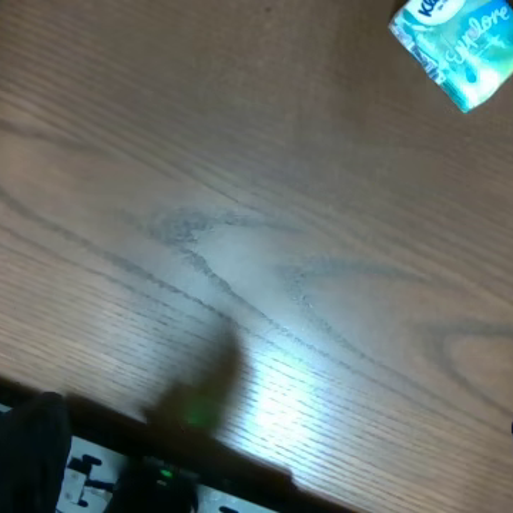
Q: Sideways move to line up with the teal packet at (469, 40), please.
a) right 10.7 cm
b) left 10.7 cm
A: a
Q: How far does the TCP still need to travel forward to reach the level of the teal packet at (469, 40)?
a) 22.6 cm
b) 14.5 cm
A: a
